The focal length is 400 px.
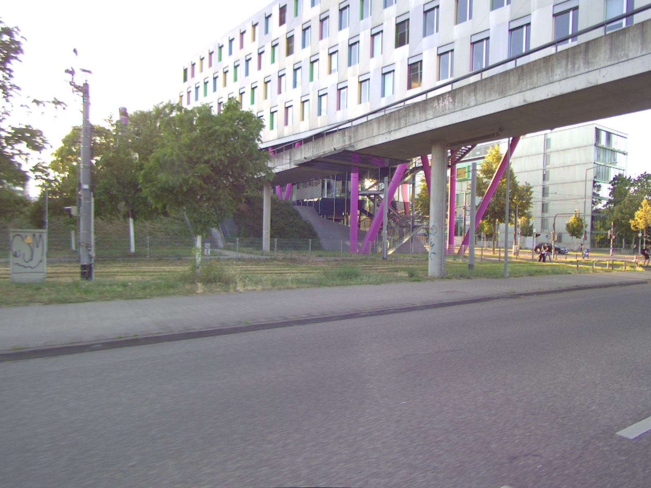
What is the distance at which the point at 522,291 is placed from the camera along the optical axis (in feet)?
46.0

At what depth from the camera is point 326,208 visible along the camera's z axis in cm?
4557

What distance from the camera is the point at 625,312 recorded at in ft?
32.3

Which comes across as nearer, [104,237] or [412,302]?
[412,302]

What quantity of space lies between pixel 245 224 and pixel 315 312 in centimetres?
3110

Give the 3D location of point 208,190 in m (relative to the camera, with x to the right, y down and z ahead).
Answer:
(-3.39, -1.51, 11.57)

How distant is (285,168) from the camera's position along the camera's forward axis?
1074 inches

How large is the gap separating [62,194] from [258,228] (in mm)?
17211

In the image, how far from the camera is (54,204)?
23880 mm

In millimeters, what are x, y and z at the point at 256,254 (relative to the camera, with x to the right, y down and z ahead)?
(-4408, 662, 25584)

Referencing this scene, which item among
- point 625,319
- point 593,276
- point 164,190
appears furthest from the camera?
point 593,276

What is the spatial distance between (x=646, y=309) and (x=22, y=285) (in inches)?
626

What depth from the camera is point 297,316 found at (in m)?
7.94

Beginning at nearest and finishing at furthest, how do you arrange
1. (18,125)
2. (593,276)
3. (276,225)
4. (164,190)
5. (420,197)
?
(18,125)
(164,190)
(593,276)
(276,225)
(420,197)

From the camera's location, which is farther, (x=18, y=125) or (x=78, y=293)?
(x=18, y=125)

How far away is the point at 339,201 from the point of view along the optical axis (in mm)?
45982

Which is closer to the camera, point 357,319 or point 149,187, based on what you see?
point 357,319

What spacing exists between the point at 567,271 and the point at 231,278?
1909 cm

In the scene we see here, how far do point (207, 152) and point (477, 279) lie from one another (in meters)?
11.7

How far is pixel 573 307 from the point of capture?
10554 mm

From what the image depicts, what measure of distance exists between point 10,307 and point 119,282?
3571 millimetres

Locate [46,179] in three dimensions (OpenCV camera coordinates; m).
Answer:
(-6.77, -1.52, 9.59)

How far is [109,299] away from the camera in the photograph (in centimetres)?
857
